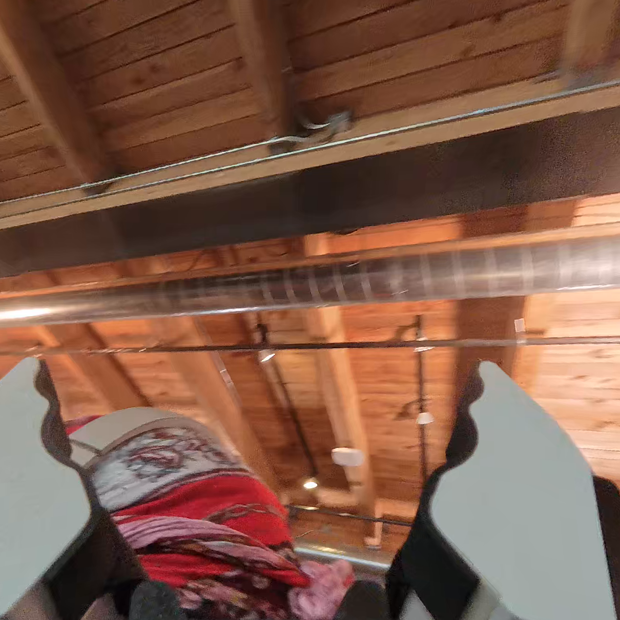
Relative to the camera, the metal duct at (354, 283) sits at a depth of 199.0 centimetres.
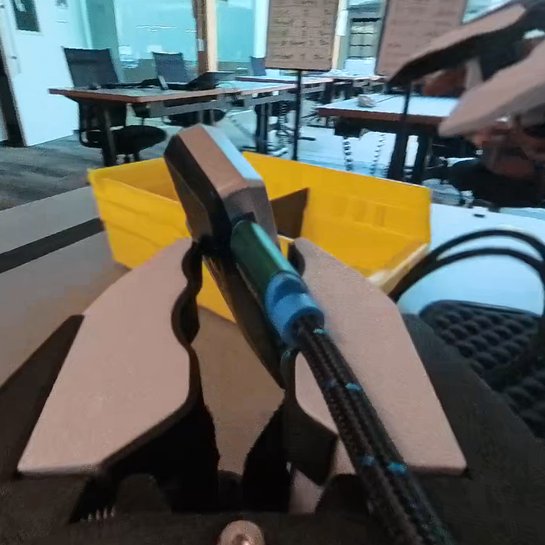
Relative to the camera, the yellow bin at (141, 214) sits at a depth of 36.8 centimetres.
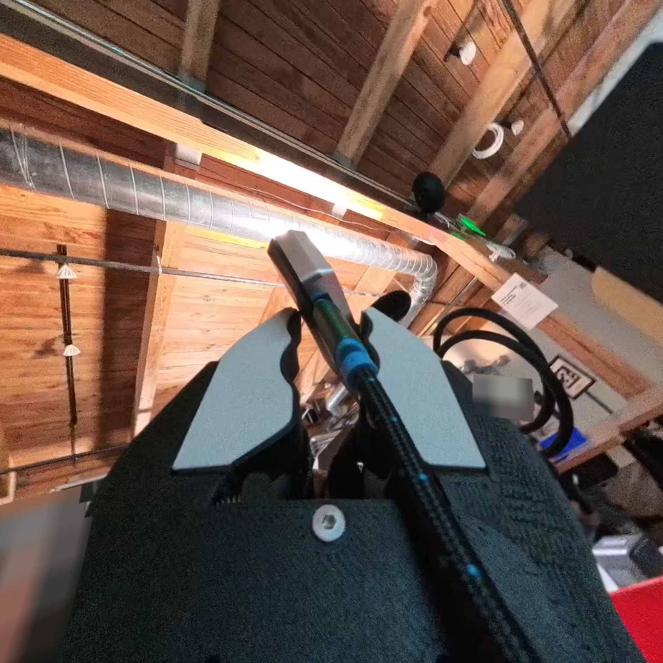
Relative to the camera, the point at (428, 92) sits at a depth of 254.8 centimetres.
